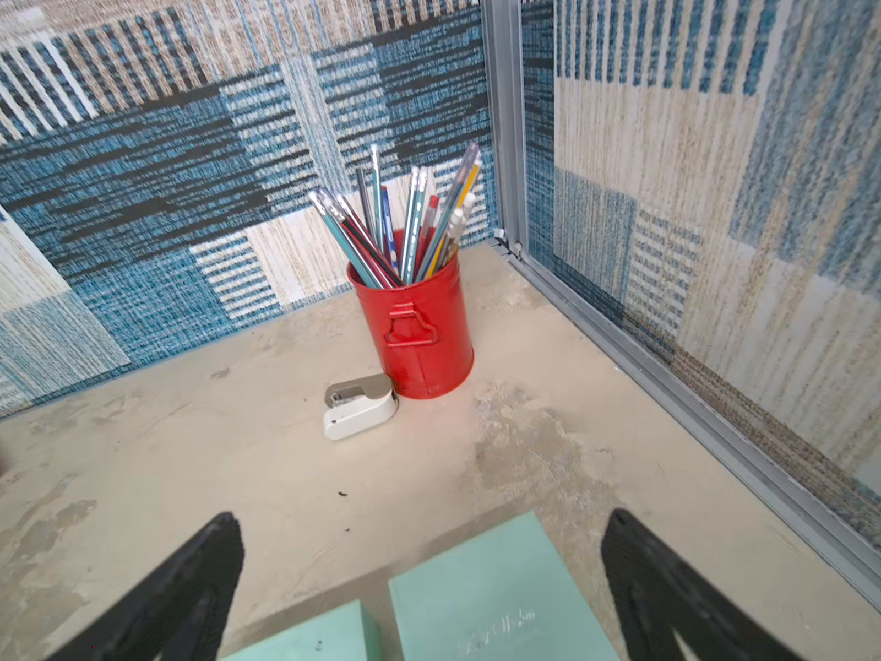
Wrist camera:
(1) I need the distance from the fingertips to the larger mint-green box seen at x=490, y=602.
(A) 13 centimetres
(B) 6 centimetres
Solution: (A)
